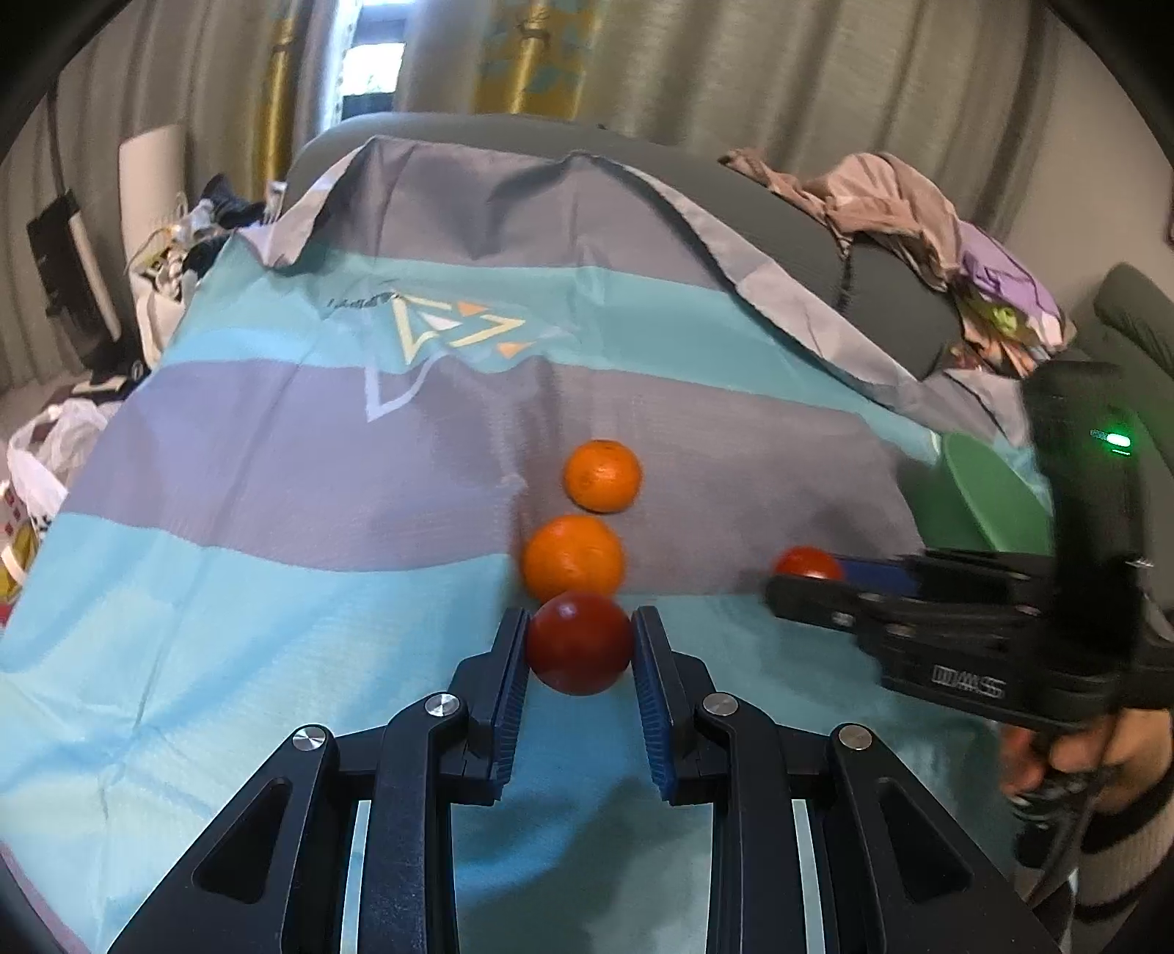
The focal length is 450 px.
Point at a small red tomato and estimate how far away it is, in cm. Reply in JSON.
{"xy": [580, 637], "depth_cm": 10.6}
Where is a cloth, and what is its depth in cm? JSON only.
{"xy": [882, 197], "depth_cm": 44.0}
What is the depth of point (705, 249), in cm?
46.0
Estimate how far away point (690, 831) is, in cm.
12.9
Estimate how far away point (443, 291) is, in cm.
40.4
